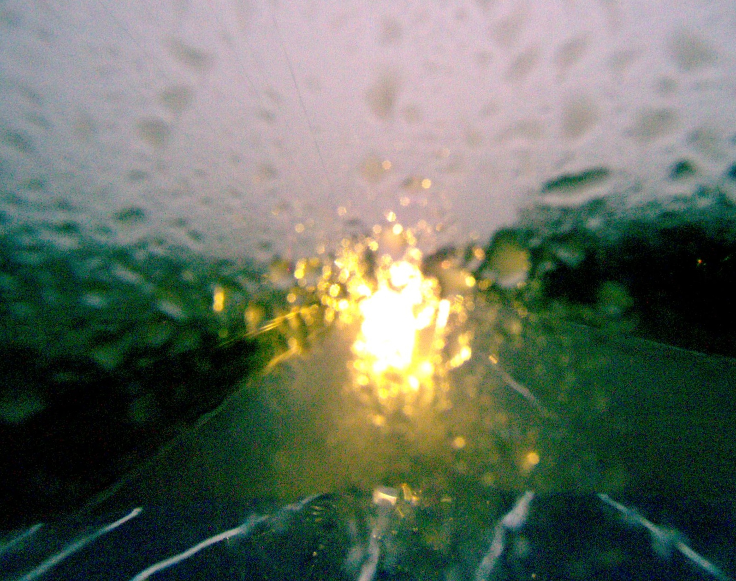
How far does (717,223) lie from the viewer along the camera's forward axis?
13.4 metres

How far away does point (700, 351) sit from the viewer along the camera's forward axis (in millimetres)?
8067

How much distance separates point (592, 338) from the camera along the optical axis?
10205 mm

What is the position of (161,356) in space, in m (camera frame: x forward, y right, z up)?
(6.36, -3.01, -0.97)

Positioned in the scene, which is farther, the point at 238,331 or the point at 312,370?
the point at 238,331

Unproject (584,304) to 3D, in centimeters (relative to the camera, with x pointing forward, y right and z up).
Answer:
(2154, 1145, -72)

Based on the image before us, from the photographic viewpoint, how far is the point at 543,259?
3047cm

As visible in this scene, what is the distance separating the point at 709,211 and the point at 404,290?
48.0 ft

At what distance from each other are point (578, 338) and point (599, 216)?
22542mm

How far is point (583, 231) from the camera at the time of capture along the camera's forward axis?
86.1ft

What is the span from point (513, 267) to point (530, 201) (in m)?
5.29

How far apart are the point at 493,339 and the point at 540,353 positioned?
2.09 meters

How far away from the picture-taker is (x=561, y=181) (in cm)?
3050

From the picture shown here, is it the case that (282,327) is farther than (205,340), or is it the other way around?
(282,327)

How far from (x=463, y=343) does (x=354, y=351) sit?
2.68 metres

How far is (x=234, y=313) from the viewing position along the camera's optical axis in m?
8.69

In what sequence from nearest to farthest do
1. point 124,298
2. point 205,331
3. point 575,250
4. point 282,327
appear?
1. point 124,298
2. point 205,331
3. point 282,327
4. point 575,250

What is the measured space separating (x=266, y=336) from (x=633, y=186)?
2418 centimetres

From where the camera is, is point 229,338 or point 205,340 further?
point 229,338

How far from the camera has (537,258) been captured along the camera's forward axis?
31.2 m

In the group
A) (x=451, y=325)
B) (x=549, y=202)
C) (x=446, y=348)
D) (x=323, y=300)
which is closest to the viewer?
(x=446, y=348)

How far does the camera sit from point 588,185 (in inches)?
1235

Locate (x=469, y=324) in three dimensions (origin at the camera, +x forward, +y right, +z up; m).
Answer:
(14.02, 3.48, -1.15)
